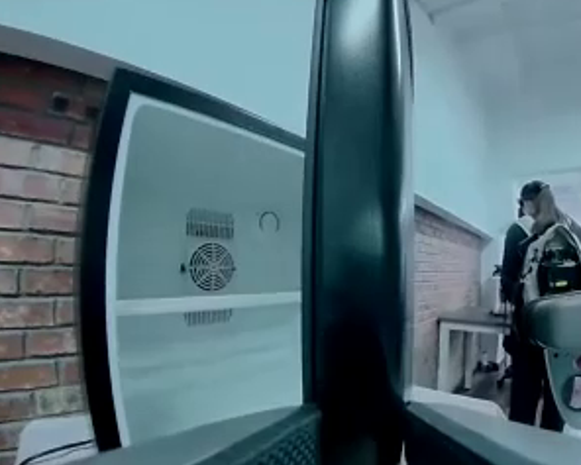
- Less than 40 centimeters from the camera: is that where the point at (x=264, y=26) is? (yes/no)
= No.
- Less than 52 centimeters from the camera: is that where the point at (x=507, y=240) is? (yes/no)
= No.
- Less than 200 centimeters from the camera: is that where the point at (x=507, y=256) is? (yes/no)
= Yes.
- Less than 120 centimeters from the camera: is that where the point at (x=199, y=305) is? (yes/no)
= Yes.
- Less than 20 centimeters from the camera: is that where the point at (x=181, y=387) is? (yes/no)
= No.
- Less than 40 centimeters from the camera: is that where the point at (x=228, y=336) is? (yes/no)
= No.
